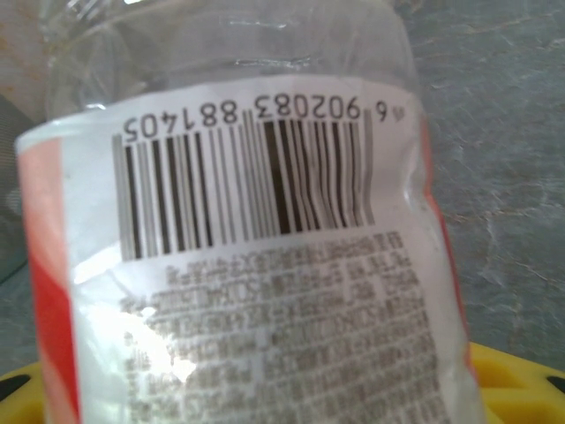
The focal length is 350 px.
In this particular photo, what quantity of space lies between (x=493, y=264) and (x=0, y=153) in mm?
436

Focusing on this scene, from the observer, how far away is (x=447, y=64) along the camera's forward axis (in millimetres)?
302

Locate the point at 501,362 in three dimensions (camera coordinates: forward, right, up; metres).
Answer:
(0.069, 0.044, -0.031)

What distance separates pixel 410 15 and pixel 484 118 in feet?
0.529

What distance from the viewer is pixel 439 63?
1.002 ft

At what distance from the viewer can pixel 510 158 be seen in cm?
23.7

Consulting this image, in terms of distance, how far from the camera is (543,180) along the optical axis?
22.2cm

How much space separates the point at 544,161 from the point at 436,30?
17.4 centimetres

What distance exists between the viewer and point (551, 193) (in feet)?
0.708

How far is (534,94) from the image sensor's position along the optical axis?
25.6 cm

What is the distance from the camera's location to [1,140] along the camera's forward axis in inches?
13.36

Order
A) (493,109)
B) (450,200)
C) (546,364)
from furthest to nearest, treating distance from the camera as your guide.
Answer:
(493,109), (450,200), (546,364)

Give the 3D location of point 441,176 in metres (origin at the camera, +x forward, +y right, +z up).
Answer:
(0.249, 0.113, 0.024)

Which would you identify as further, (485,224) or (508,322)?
(485,224)

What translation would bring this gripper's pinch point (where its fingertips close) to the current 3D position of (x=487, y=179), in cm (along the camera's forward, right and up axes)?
(14.2, 13.8, 5.5)

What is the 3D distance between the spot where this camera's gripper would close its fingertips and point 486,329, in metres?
0.152

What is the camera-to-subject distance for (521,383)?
2.42 inches

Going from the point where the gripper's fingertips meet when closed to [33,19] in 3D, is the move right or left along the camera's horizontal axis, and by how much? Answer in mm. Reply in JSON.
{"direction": "left", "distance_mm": 413}

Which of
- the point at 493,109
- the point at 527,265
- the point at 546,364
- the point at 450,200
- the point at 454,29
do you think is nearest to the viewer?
the point at 546,364

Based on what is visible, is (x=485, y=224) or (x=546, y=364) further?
(x=485, y=224)

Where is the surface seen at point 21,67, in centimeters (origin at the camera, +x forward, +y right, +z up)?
(55.6, -43.0, 23.0)

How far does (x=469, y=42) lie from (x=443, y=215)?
17.8 cm

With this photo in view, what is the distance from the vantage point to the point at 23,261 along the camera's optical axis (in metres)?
0.358

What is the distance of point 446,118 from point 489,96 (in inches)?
1.46

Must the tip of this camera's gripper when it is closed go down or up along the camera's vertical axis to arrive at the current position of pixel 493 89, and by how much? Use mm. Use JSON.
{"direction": "up", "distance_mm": 130}

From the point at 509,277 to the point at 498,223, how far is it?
0.036 m

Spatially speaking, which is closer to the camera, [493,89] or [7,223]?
[493,89]
